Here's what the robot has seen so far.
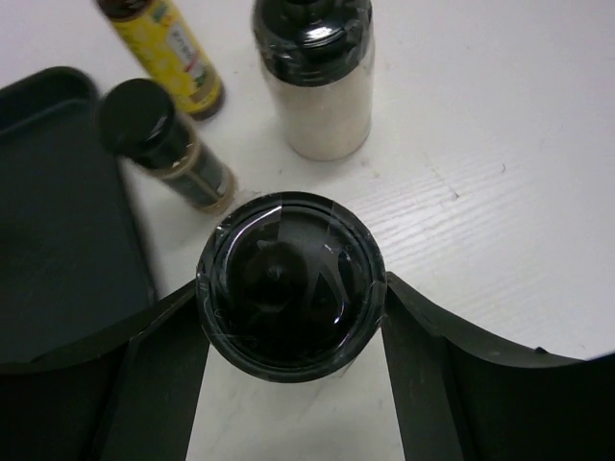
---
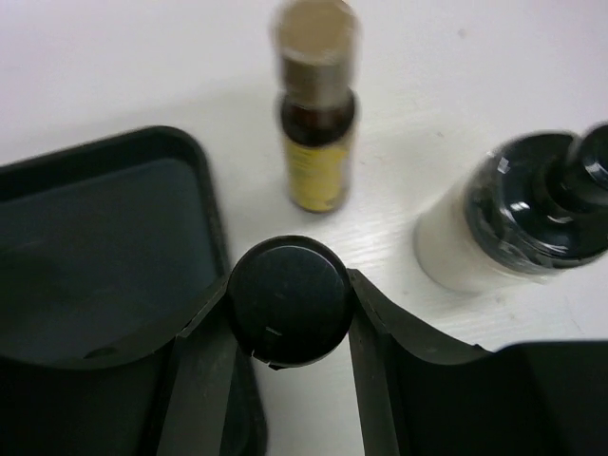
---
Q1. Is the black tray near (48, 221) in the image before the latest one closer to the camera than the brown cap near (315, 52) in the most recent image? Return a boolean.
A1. false

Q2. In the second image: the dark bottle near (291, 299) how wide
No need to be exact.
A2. about 4 cm

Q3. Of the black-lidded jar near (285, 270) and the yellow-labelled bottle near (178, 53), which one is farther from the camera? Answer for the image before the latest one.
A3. the yellow-labelled bottle

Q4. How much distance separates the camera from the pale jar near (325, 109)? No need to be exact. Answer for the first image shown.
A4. about 21 cm

